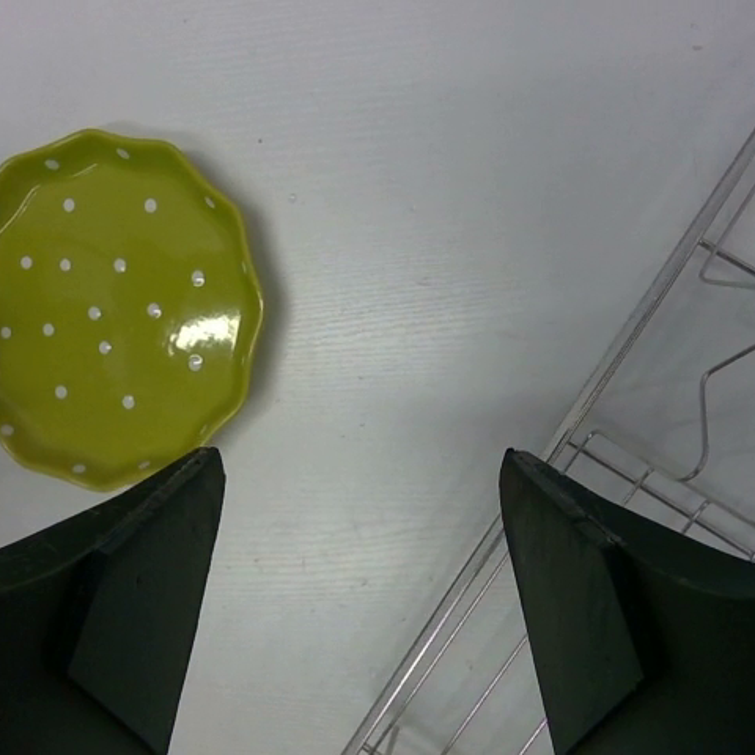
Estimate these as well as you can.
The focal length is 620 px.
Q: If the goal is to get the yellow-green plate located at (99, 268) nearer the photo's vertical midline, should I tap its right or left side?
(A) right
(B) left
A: B
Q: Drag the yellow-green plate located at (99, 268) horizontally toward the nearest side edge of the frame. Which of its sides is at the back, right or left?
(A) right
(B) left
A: A
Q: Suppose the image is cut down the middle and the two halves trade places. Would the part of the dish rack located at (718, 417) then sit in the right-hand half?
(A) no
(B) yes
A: A
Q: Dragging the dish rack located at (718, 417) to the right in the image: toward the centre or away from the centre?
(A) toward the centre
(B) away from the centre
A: B
